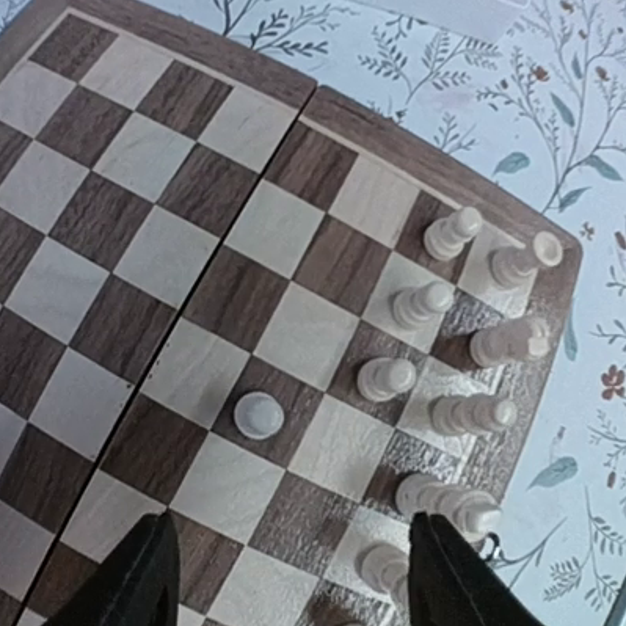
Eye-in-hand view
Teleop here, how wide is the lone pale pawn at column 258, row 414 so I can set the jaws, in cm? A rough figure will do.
2 cm.
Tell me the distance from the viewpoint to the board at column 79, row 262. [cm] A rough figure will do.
18 cm.
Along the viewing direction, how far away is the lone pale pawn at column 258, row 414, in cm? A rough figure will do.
18 cm.
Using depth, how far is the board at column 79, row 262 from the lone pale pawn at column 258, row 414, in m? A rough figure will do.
0.08 m.
